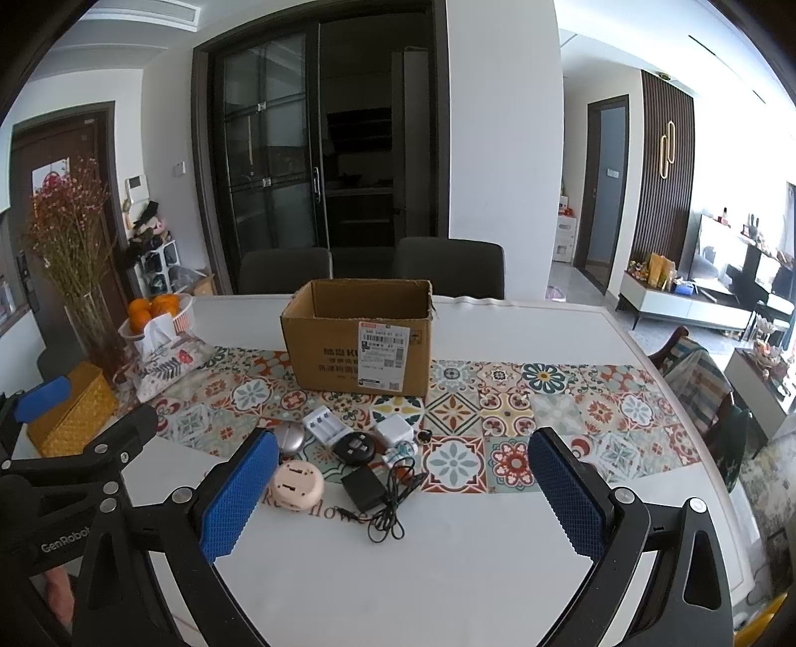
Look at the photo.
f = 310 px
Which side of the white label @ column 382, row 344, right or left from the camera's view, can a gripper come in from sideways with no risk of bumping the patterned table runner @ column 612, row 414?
Left
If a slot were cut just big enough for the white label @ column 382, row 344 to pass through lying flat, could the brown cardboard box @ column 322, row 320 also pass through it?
No
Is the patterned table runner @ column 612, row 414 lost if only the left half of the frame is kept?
Yes
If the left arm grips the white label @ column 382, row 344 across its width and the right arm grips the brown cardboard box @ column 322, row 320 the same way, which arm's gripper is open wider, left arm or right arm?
Right arm
